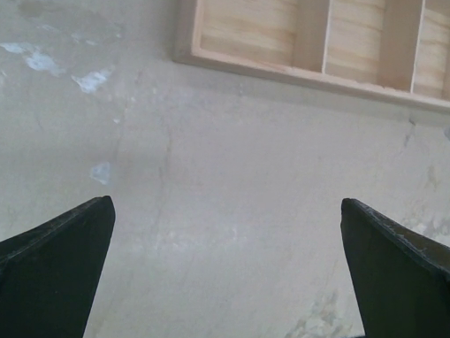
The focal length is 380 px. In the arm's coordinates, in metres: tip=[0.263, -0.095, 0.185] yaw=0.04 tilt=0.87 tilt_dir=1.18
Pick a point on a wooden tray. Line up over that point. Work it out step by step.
Wooden tray: at (394, 14)
Where the gripper would land: (135, 156)
Offset right in the picture ≈ 0.258 m
Offset up in the picture ≈ 0.138 m
Picture right, in the arm's axes = (cos(yaw), sin(yaw)) = (cos(0.04), sin(0.04)) = (0.999, 0.040)
Picture up, in the arm's axes = (-sin(yaw), cos(yaw)) = (-0.040, 0.999)
Move = offset right × picture right + offset up × picture up = 0.258 × (0.999, 0.040) + 0.138 × (-0.040, 0.999) = (0.252, 0.148) m
Target = tip + move = (0.263, -0.095) + (0.252, 0.148) = (0.515, 0.053) m
Distance to move = √(0.252² + 0.148²) = 0.292 m
Lined up already (within 0.02 m)? 0.292 ≥ 0.02, so no
